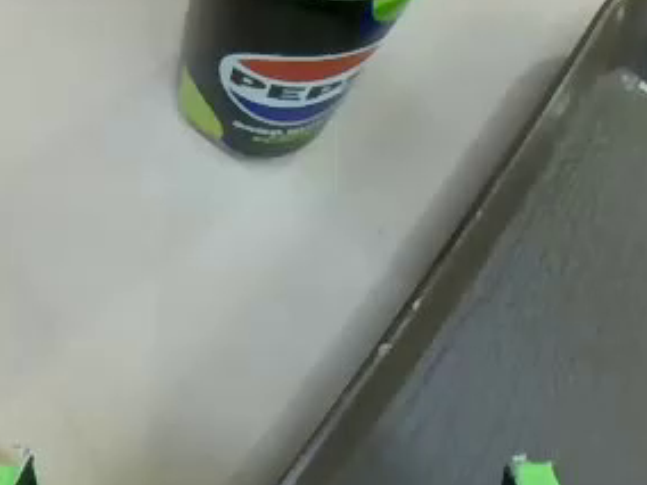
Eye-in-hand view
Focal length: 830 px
Relative to the camera, pixel (99,395) sits at a depth of 23.8 cm.
The camera's distance to pixel (395,340) comes out to 22.9 cm.
The 3D distance between pixel (415,217) and pixel (395,340) comes to 5.4 cm.
Measured point to point, pixel (620,322) and pixel (452,92) are 9.8 cm apart.
The real-world distance between pixel (99,395) and pixel (395,470) is approximately 9.3 cm.
Relative to the camera, pixel (620,322) sits at a depth of 27.3 cm.
The estimated depth of pixel (429,242) from the camera is 26.8 cm.
